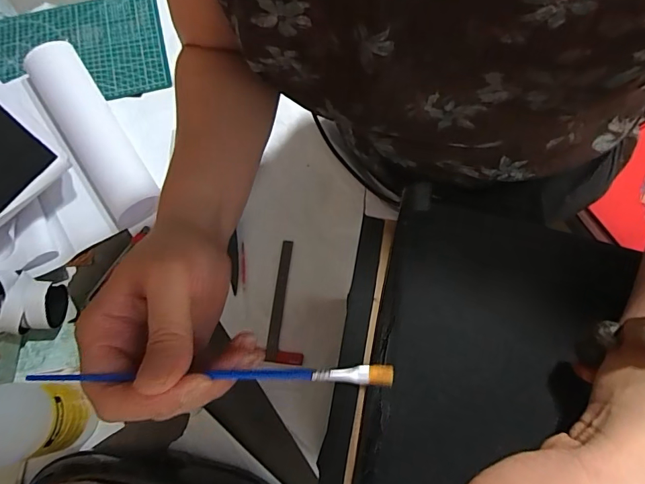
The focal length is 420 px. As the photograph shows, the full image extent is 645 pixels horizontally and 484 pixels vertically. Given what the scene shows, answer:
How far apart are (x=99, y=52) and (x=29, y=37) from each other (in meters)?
0.13

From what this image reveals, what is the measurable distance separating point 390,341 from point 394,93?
0.15m

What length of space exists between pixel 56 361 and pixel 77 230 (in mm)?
182

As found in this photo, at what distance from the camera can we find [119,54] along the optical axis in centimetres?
73.0

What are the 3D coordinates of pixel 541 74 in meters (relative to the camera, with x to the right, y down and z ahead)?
(0.116, -0.089, 0.221)

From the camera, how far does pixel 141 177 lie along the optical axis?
2.057ft

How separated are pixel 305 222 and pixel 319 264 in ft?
0.22

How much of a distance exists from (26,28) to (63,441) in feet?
2.26

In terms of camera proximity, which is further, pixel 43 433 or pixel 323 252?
pixel 323 252

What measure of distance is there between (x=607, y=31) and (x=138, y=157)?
60.5cm

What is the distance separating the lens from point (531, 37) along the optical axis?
0.20 metres

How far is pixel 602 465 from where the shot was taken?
0.14 meters

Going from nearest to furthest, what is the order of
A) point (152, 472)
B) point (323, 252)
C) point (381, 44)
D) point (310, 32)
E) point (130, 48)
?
point (381, 44) → point (310, 32) → point (152, 472) → point (323, 252) → point (130, 48)

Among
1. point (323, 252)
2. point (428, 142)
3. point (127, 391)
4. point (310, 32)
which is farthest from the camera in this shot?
point (323, 252)

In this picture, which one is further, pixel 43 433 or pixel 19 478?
pixel 19 478

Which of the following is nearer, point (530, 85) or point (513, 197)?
point (530, 85)

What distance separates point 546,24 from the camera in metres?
0.19

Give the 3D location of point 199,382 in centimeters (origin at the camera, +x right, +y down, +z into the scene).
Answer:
(-5.5, 6.3, 19.3)

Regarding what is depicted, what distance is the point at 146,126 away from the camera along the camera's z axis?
0.67 m

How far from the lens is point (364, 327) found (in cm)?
22.2

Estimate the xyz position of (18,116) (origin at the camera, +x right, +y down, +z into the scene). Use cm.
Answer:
(-44.8, -18.5, 64.3)

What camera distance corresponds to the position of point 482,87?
0.800 ft

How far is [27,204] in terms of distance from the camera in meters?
0.60
